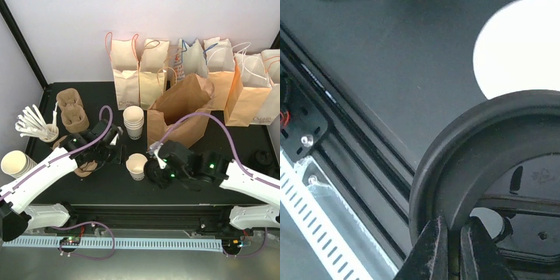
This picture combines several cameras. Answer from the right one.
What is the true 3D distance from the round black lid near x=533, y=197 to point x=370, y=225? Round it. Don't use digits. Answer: twenty-eight centimetres
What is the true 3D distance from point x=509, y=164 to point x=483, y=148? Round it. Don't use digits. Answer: one centimetre
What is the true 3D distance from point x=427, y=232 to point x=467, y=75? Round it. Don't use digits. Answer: twenty-seven centimetres
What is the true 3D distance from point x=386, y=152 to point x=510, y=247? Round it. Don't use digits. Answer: twenty-six centimetres
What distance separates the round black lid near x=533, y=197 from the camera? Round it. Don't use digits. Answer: ten centimetres
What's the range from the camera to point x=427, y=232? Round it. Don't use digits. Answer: eight centimetres
